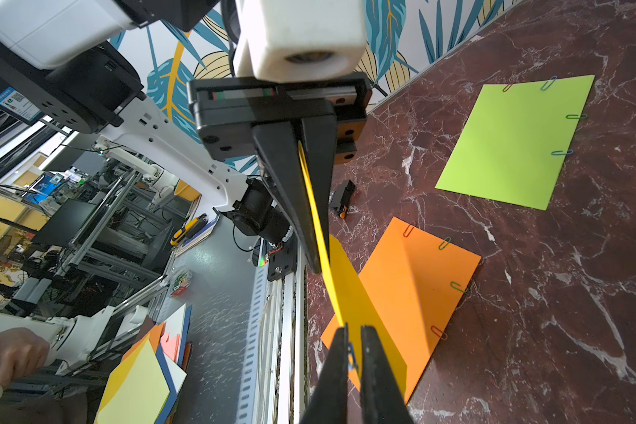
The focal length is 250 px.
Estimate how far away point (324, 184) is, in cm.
13.8
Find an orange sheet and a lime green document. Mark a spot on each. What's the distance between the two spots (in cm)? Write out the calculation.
Orange sheet: pixel (410, 272), depth ≈ 35.8 cm
Lime green document: pixel (503, 164), depth ≈ 36.5 cm
Difference across the image ≈ 19.7 cm
Depth difference = 36.5 − 35.8 = 0.7 cm
Distance = √(difference across the image² + depth difference²) = √(19.7² + 0.7²) = 19.7 cm
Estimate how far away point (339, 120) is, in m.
0.165
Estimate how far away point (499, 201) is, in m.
0.341
